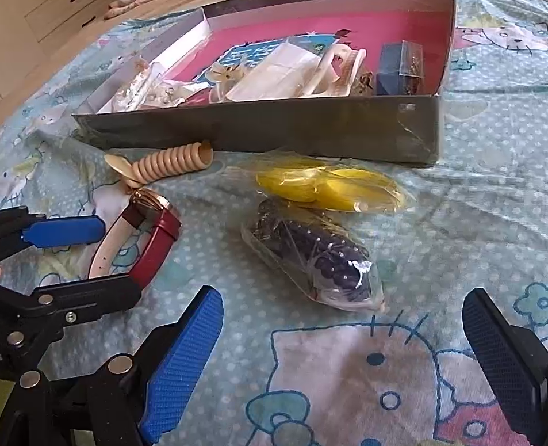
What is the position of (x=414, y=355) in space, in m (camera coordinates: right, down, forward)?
(0.050, 0.051, 0.118)

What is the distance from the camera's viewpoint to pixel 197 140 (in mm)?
222

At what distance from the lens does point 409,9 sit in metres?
0.279

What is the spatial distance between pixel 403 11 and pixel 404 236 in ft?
0.846

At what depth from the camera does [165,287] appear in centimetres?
17.9

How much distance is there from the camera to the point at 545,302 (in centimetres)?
10.2

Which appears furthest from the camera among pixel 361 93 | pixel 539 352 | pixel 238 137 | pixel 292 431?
pixel 238 137

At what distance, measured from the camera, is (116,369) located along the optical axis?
0.256 feet

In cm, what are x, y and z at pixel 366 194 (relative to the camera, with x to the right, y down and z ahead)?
(3.6, -1.1, 13.5)

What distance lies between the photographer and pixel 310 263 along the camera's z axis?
0.446 ft

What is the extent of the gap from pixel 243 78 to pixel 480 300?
0.189 meters

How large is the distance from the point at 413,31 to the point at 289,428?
0.976ft

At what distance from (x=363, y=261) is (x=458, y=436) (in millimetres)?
74

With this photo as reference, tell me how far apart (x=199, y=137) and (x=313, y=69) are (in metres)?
0.087

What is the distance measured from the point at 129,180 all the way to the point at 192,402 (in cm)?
15.0

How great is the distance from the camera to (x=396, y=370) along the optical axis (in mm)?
118

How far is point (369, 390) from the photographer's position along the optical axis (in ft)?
0.386

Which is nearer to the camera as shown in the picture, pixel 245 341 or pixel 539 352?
pixel 539 352

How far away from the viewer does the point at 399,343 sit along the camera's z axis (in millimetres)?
124

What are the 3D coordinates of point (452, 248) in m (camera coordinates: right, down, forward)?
(0.074, 0.012, 0.135)

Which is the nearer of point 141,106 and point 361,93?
point 361,93

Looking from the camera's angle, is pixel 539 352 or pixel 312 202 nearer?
pixel 539 352

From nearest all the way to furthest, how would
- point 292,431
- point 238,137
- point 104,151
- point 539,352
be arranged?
point 539,352
point 292,431
point 238,137
point 104,151
